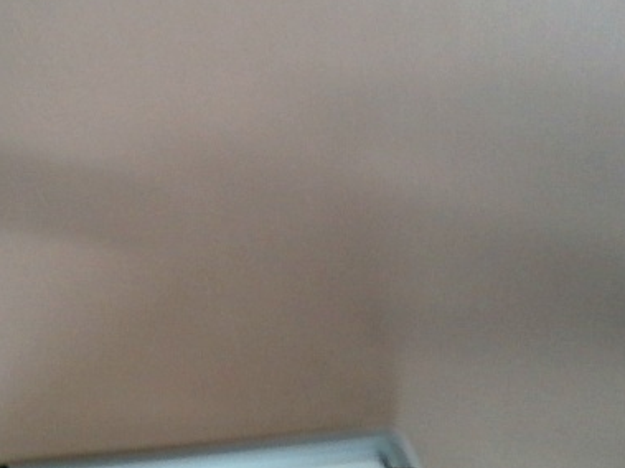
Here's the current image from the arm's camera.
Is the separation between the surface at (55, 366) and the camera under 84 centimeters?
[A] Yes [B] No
[A]
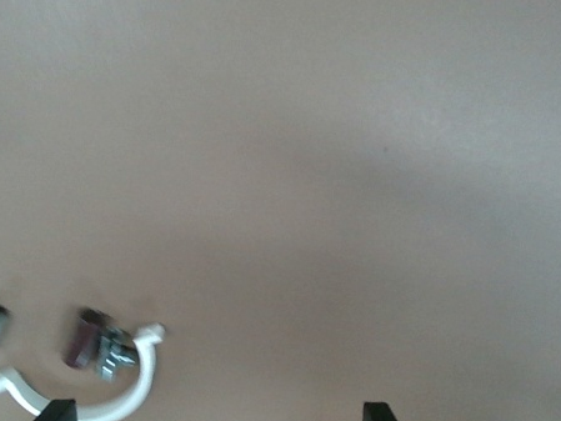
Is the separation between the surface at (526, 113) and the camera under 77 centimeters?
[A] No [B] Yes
[B]
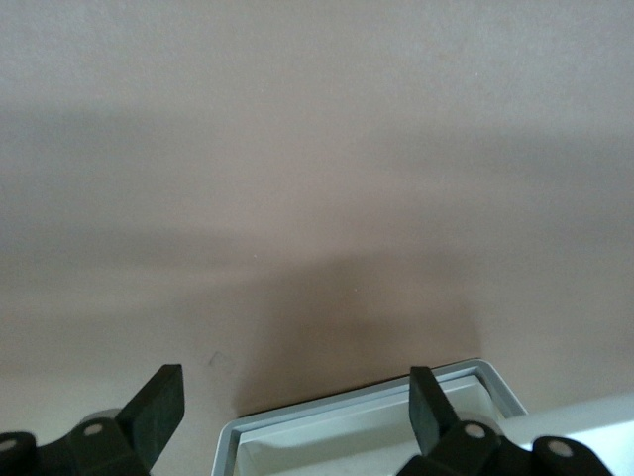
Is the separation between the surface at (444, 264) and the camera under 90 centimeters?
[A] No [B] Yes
[B]
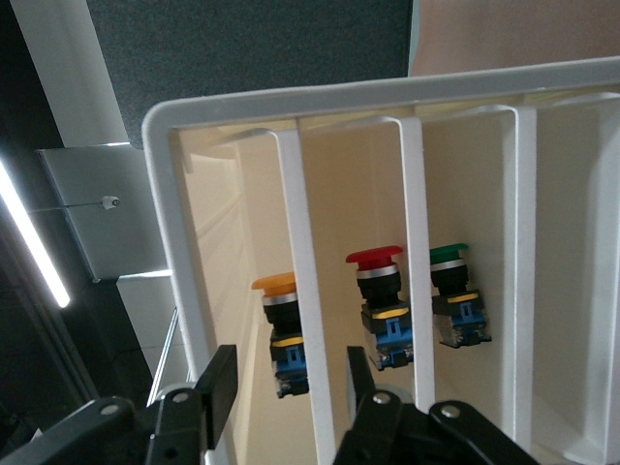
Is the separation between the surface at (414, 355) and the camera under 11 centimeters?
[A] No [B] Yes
[A]
